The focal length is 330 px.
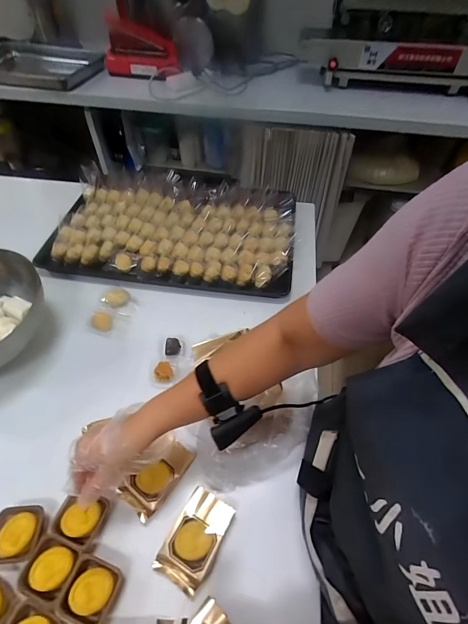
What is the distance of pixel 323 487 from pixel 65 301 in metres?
0.669

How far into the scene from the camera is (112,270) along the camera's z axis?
2.560 ft

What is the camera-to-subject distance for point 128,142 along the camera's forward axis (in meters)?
1.586

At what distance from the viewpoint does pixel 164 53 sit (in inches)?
55.60

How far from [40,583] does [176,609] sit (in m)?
0.175

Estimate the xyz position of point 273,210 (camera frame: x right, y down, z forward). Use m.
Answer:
(0.108, -0.282, 0.909)

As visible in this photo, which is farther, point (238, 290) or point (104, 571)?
point (238, 290)

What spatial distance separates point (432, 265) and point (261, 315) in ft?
1.682

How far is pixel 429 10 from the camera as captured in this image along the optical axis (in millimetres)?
1108

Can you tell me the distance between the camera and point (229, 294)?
29.57 inches

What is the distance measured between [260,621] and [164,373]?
374 mm

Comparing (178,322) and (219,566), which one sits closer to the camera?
(219,566)

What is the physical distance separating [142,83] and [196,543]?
159.7 centimetres

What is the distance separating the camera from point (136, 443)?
37.7 centimetres

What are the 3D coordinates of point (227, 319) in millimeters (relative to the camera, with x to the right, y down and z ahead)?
(-14, 17, 723)

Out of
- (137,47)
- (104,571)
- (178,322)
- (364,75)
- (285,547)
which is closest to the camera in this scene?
(104,571)

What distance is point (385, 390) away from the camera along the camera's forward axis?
0.260 m

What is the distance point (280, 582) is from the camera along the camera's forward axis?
0.448 m

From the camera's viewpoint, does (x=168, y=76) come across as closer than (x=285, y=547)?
No

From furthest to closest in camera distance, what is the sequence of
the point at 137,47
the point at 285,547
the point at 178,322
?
the point at 137,47, the point at 178,322, the point at 285,547

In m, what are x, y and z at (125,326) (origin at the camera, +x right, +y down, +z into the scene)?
(-0.231, 0.032, 0.699)

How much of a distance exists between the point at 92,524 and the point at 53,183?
3.252 feet

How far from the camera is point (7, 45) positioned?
5.790 ft
